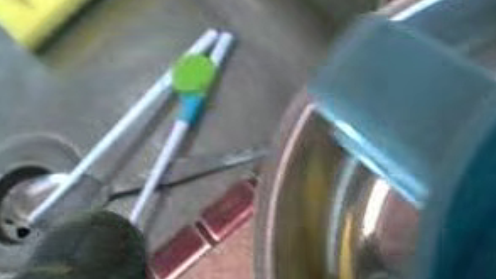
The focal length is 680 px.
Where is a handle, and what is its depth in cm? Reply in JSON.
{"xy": [393, 92], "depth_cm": 10.9}
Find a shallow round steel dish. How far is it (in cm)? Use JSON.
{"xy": [334, 227], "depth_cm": 16.1}
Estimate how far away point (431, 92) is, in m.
0.11
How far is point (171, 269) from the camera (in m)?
0.18
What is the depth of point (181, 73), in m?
0.39
